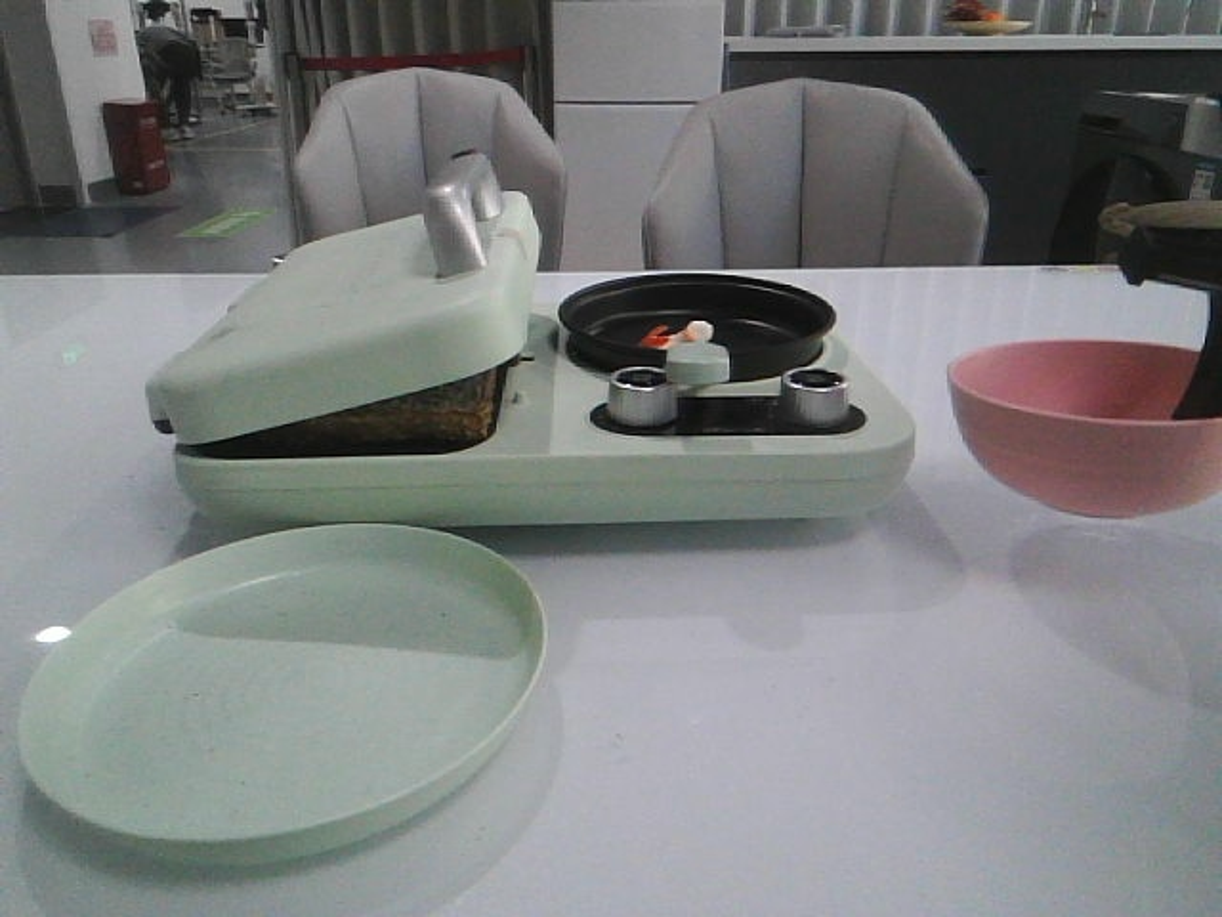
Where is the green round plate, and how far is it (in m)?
(302, 692), 0.353 m
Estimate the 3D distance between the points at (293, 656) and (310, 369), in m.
0.12
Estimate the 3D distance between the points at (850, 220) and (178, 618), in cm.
120.3
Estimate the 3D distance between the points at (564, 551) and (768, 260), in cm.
103.4
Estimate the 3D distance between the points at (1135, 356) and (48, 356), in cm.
76.5
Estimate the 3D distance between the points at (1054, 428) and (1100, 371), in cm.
12.4
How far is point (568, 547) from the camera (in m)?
0.47
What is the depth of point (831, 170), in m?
1.40
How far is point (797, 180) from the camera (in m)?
1.42
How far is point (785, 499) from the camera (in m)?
0.43
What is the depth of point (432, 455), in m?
0.42
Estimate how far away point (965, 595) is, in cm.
42.7
